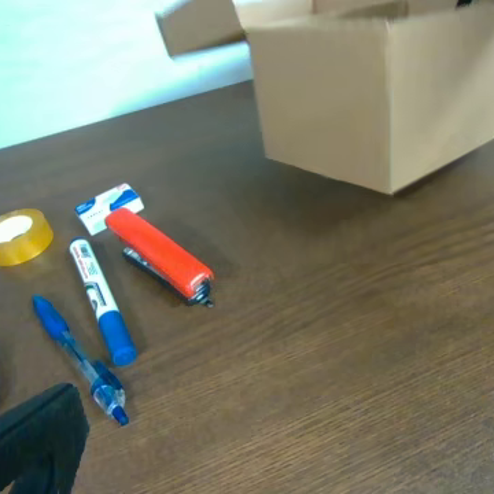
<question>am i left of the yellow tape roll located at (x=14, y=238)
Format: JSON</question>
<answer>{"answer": false}</answer>
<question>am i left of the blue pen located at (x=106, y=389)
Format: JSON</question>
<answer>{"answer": false}</answer>
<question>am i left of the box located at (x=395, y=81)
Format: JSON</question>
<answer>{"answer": true}</answer>
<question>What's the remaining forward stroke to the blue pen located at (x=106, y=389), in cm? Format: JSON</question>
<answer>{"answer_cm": 12.7}</answer>
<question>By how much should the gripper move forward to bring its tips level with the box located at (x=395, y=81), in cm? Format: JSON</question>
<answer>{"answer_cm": 19.3}</answer>
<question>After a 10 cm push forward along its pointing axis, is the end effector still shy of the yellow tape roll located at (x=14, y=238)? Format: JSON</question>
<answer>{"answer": true}</answer>
